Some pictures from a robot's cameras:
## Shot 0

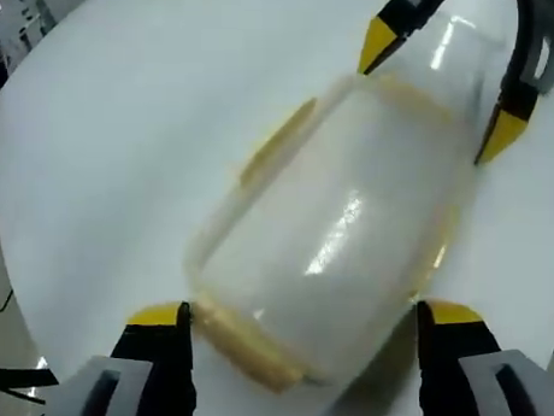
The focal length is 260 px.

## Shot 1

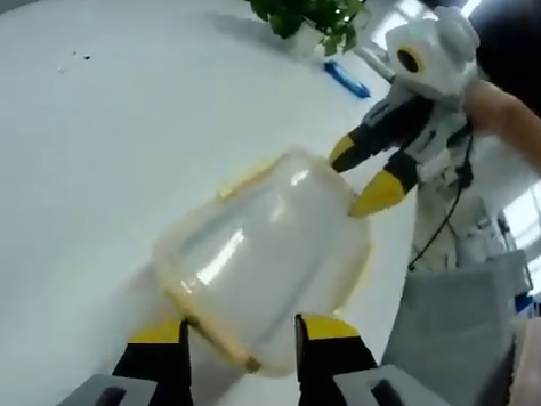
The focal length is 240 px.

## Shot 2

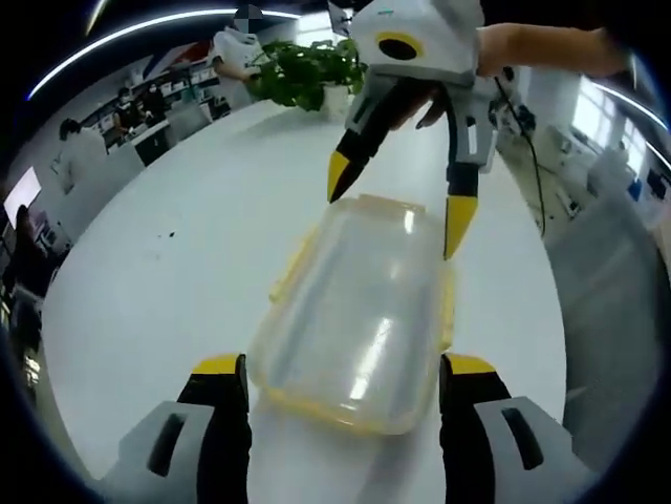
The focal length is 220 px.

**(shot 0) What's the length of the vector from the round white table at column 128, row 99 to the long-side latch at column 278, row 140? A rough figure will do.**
16 centimetres

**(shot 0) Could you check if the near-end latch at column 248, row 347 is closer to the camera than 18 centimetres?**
yes

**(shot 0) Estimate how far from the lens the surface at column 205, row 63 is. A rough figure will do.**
It's about 20 centimetres away.

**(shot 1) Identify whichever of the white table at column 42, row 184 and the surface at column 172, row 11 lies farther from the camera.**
The surface at column 172, row 11 is further.

